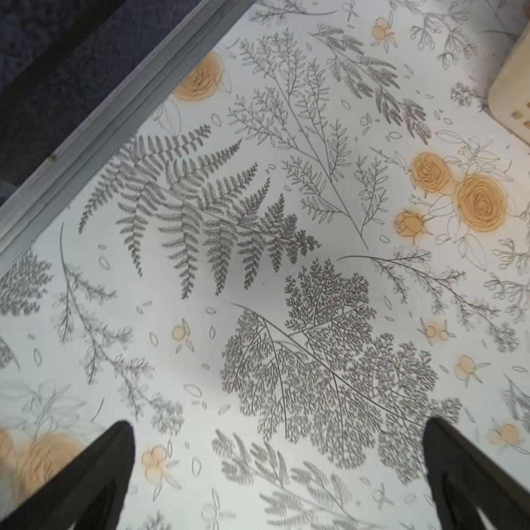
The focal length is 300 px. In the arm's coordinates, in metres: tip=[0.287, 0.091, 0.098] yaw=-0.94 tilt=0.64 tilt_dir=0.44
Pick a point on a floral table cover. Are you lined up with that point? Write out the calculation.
Floral table cover: at (322, 267)
Where the gripper would land if lowered straight down: (256, 378)
Offset right in the picture ≈ 0.042 m
Offset up in the picture ≈ 0.062 m
Picture right, in the arm's axes = (cos(yaw), sin(yaw)) = (cos(-0.94), sin(-0.94)) = (0.590, -0.808)
Picture up, in the arm's axes = (-sin(yaw), cos(yaw)) = (0.808, 0.590)
Move = offset right * picture right + offset up * picture up = 0.042 * (0.590, -0.808) + 0.062 * (0.808, 0.590) = (0.075, 0.003) m
Target = tip + move = (0.287, 0.091) + (0.075, 0.003) = (0.362, 0.094) m
Distance to move = sqrt(0.075^2 + 0.003^2) = 0.075 m
Lined up (within 0.02 m)? 0.075 >= 0.02, so no
